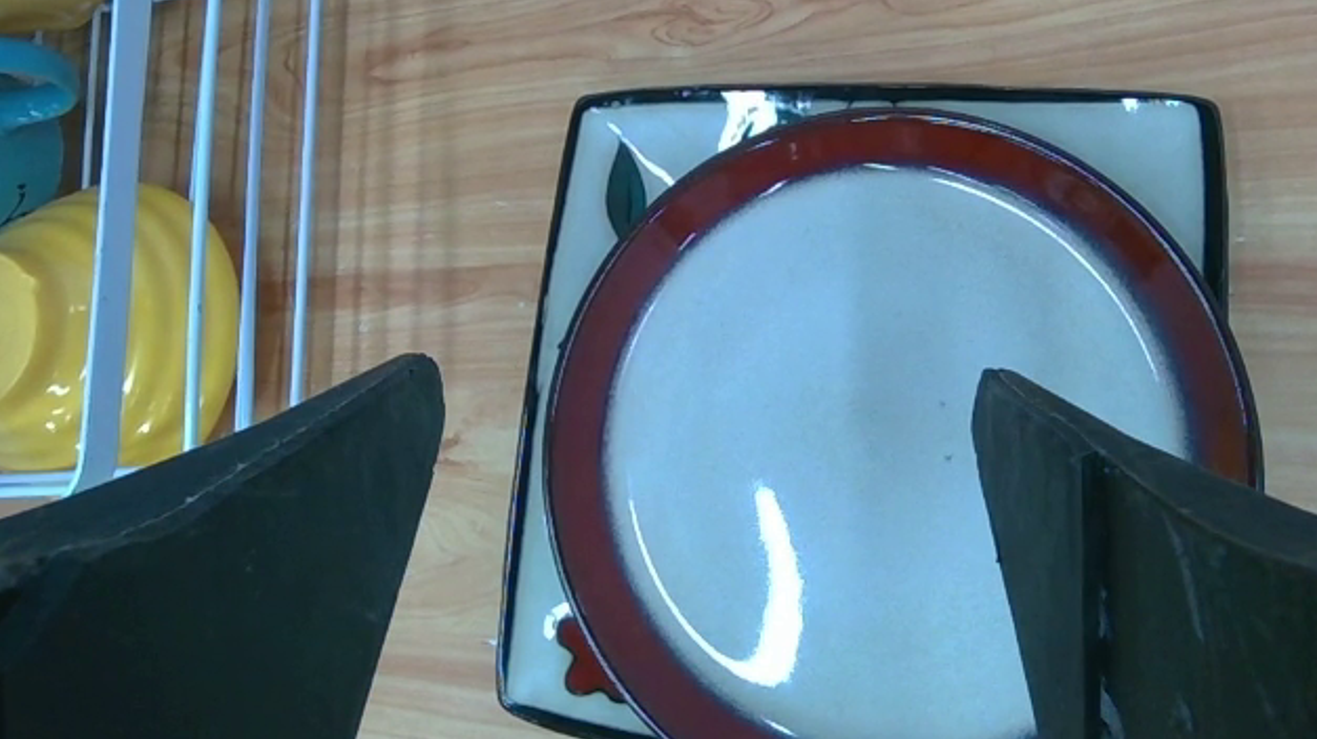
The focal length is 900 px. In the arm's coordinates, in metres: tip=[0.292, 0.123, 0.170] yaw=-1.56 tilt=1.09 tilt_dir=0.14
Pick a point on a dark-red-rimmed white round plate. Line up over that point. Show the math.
Dark-red-rimmed white round plate: at (887, 255)
Going straight down, the gripper lands at: (835, 413)
Offset right in the picture ≈ 0.018 m
Offset up in the picture ≈ 0.048 m
Picture right, in the arm's axes = (cos(yaw), sin(yaw)) = (cos(-1.56), sin(-1.56)) = (0.011, -1.000)
Picture up, in the arm's axes = (-sin(yaw), cos(yaw)) = (1.000, 0.011)
Move = offset right · picture right + offset up · picture up = 0.018 · (0.011, -1.000) + 0.048 · (1.000, 0.011) = (0.048, -0.017) m
Goal = tip + move = (0.292, 0.123) + (0.048, -0.017) = (0.340, 0.106) m
Distance to move = √(0.048² + (-0.017)²) = 0.051 m
Lined up before the move (within 0.02 m)? 0.051 ≥ 0.02, so no
